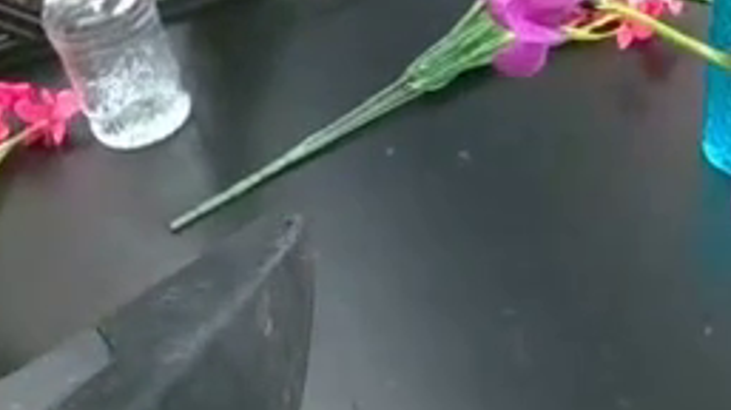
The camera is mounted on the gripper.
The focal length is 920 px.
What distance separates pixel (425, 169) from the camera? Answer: The camera is 21.4 inches from pixel (425, 169).
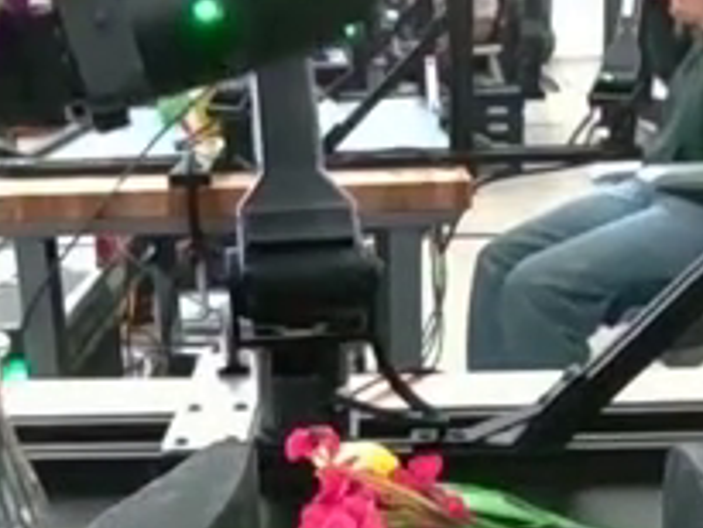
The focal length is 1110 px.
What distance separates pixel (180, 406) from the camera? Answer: The camera is 29.3 inches from pixel (180, 406).
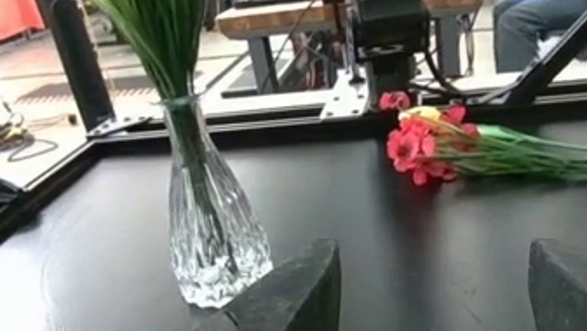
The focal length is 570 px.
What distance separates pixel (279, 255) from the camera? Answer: The camera is 17.5 inches from pixel (279, 255).
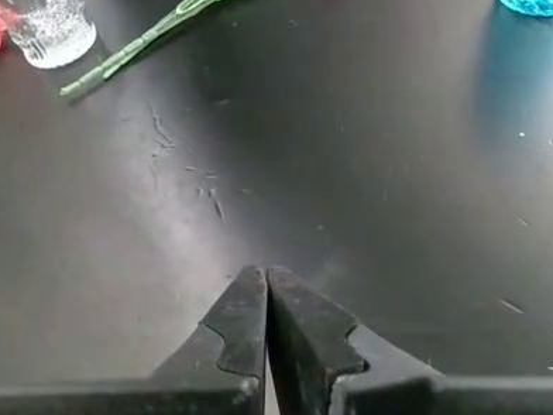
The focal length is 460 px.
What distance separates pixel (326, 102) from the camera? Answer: The camera is 11.4 inches from pixel (326, 102).
